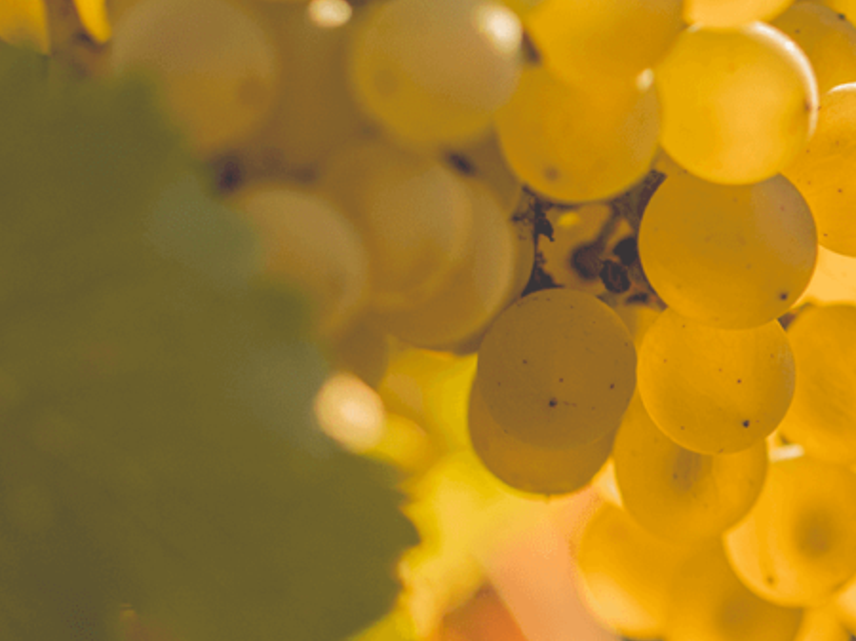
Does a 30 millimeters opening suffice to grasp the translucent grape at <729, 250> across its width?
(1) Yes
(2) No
1
